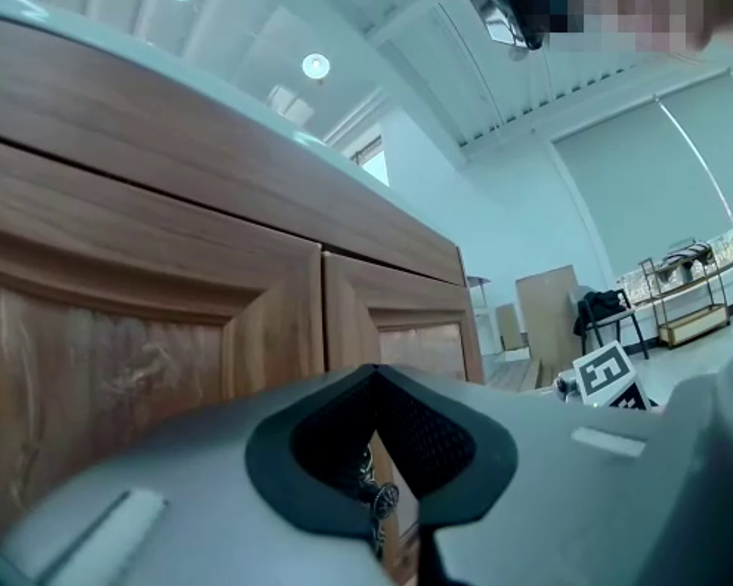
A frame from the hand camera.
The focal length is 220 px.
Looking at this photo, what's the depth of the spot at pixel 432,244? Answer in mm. 281 millimetres, roughly.
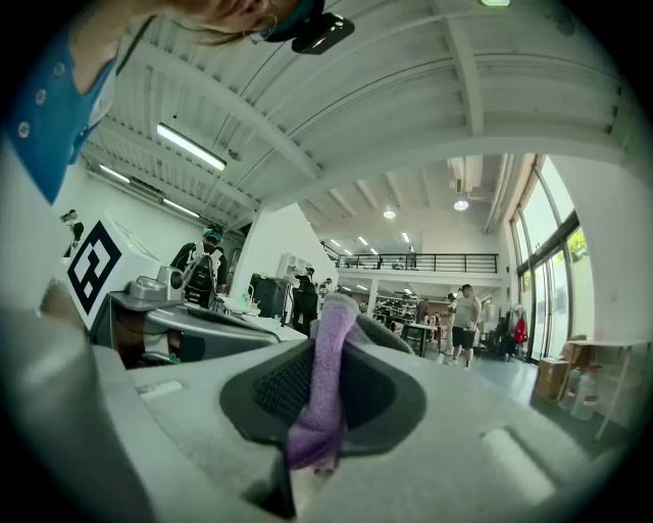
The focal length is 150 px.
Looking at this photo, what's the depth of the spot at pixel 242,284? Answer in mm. 2751 millimetres, roughly.
